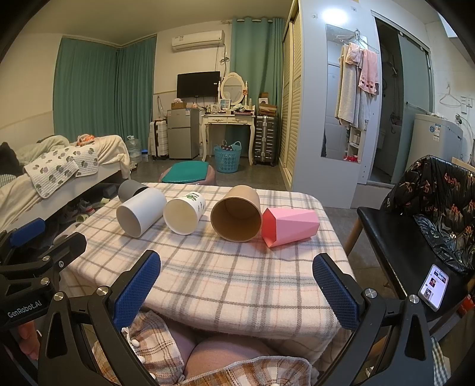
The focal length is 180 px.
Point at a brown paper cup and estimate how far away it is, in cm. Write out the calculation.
Pixel: (236, 216)
Endpoints: (222, 198), (257, 233)
Span in the image = sqrt((257 - 222)**2 + (233 - 198)**2) = 49 px
Actual span ~ 9.0 cm
Distance from the camera = focal length * actual span / span in the image = 180 * 9.0 / 49 = 33.1 cm
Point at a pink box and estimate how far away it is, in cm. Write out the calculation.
Pixel: (284, 225)
Endpoints: (290, 208), (290, 242)
Span in the image = 242 - 208 = 34 px
Actual span ~ 5.7 cm
Distance from the camera = focal length * actual span / span in the image = 180 * 5.7 / 34 = 30.2 cm
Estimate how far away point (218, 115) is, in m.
2.342
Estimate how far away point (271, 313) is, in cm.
19.4
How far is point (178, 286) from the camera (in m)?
0.228
